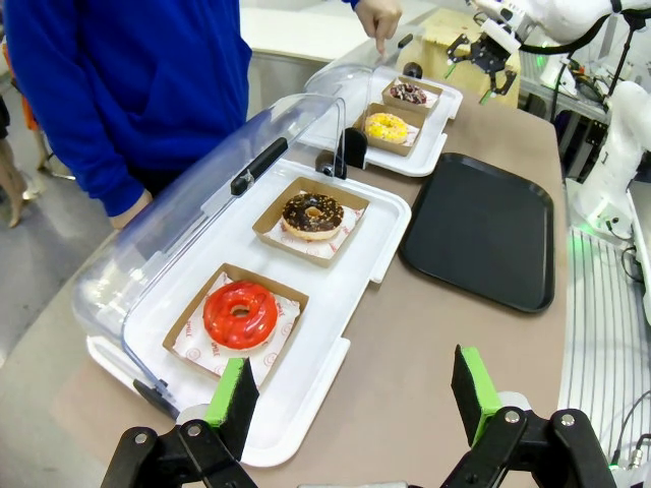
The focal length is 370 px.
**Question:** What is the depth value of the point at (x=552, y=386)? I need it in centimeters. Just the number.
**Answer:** 41.1

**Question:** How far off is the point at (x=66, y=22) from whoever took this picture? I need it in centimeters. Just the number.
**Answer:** 36.1

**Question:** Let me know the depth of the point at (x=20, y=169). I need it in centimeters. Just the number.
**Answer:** 208.9

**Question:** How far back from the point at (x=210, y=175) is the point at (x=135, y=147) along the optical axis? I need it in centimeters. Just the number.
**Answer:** 23.0

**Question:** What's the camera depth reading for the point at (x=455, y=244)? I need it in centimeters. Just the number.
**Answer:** 57.5

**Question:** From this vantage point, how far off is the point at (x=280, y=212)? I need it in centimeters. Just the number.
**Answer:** 58.4

